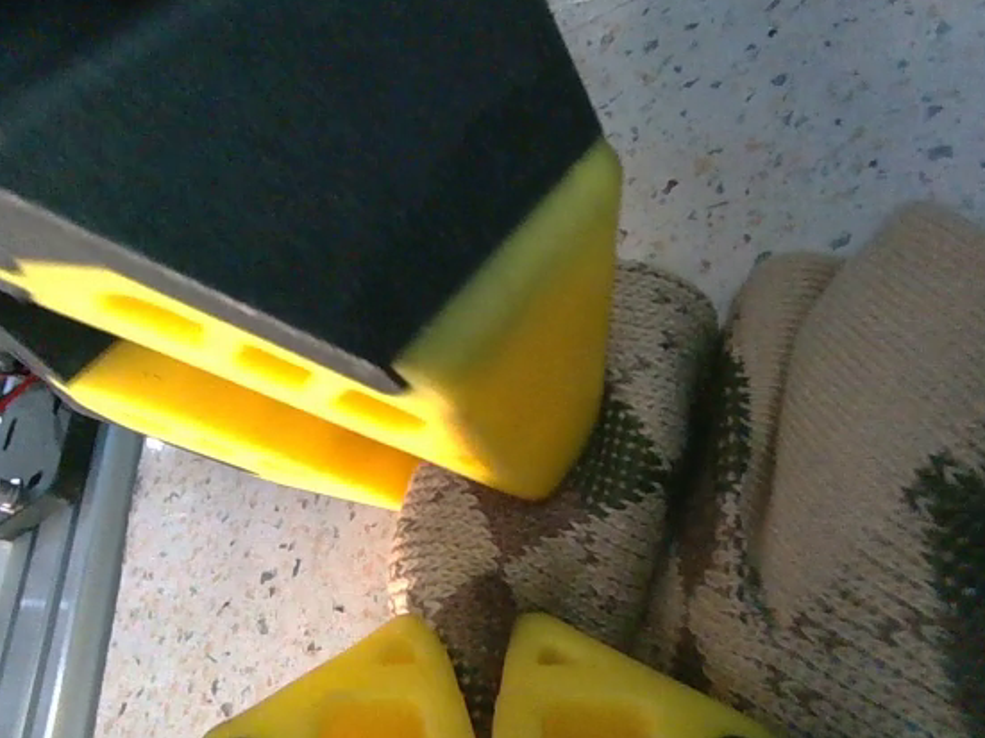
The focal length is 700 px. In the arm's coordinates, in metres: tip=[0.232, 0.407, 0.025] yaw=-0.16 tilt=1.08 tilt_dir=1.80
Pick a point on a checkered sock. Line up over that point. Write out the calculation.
Checkered sock: pixel (530, 511)
Going straight down, the gripper lands at: (569, 678)
Gap right in the image ≈ 0.010 m (measured in the arm's xy plane; from this camera angle, the point appears left of the landing spot)
Gap up in the image ≈ 0.017 m
Image right, in the arm's axes = (cos(yaw), sin(yaw)) = (cos(-0.16), sin(-0.16)) = (0.987, -0.159)
Image up, in the arm's axes = (-sin(yaw), cos(yaw)) = (0.159, 0.987)
Move = gap right × image right + gap up × image up = 0.010 × (0.987, -0.159) + 0.017 × (0.159, 0.987) = (0.013, 0.015) m
Target = tip + move = (0.232, 0.407) + (0.013, 0.015) = (0.245, 0.422) m
Length of the move = √(0.013² + 0.015²) = 0.01985 m
Already lined up (within 0.02 m)? 0.01985 < 0.02, so yes
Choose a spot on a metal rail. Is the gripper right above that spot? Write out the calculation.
Metal rail: pixel (29, 574)
Going straight down, the gripper lands at: (569, 678)
Gap right in the image ≈ -0.216 m
Gap up in the image ≈ 0.050 m
Image right, in the arm's axes = (cos(yaw), sin(yaw)) = (cos(-0.16), sin(-0.16)) = (0.987, -0.159)
Image up, in the arm's axes = (-sin(yaw), cos(yaw)) = (0.159, 0.987)
Move = gap right × image right + gap up × image up = -0.216 × (0.987, -0.159) + 0.050 × (0.159, 0.987) = (-0.205, 0.084) m
Target = tip + move = (0.232, 0.407) + (-0.205, 0.084) = (0.027, 0.491) m
Length of the move = √((-0.205)² + 0.084²) = 0.222 m
Lined up (within 0.02 m)? 0.222 ≥ 0.02, so no
